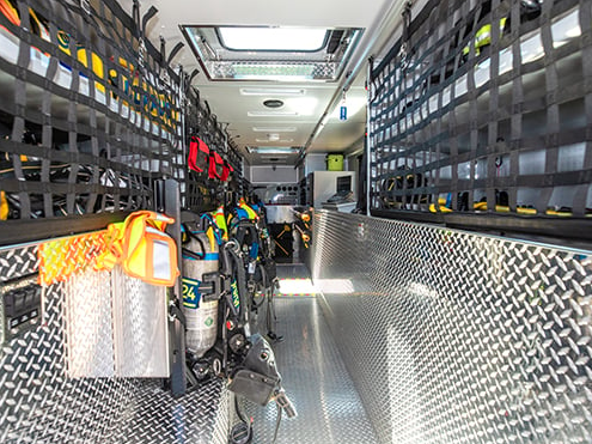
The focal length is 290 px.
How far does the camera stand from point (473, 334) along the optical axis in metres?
0.98

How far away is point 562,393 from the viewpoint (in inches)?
26.2

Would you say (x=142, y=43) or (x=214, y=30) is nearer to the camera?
(x=142, y=43)

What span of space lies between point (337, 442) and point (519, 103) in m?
2.05

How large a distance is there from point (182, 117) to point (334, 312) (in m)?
2.56

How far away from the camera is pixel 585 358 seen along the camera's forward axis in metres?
0.63

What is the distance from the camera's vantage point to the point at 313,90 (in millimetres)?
3423

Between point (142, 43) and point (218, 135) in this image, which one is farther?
point (218, 135)

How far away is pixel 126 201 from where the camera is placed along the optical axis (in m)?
1.62

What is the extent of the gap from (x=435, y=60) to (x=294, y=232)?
6.43 metres

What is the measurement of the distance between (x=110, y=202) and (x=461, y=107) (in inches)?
70.5

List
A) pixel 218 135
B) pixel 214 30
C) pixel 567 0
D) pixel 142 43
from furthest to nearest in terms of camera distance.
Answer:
1. pixel 218 135
2. pixel 214 30
3. pixel 142 43
4. pixel 567 0

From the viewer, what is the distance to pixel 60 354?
3.77 feet

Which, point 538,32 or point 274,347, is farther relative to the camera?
point 274,347

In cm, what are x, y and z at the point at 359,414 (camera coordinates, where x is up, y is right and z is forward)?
(-137, 45, 205)

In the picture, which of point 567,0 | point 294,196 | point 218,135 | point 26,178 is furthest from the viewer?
point 294,196

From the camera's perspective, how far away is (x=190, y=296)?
6.42ft

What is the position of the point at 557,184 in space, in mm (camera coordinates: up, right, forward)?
(104, 730, 809)

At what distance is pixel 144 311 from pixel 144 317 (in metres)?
0.03

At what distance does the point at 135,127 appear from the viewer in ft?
5.21

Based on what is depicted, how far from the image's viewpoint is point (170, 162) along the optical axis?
215 cm

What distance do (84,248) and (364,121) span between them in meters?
4.53

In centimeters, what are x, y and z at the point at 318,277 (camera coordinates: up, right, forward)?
(-86, 35, 448)
